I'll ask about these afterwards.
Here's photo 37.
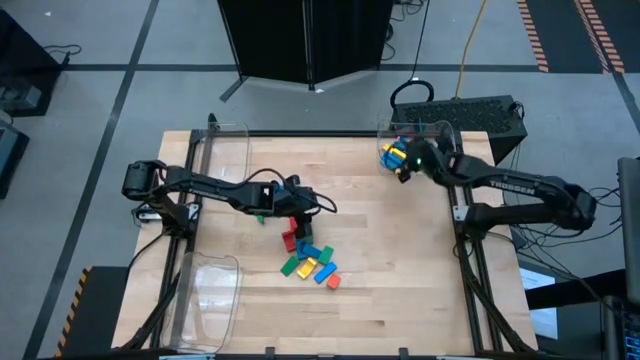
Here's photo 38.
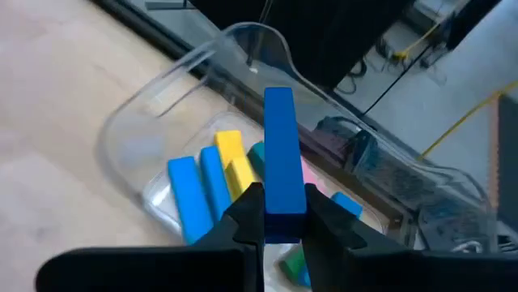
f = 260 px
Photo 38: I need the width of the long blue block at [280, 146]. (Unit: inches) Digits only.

0.5

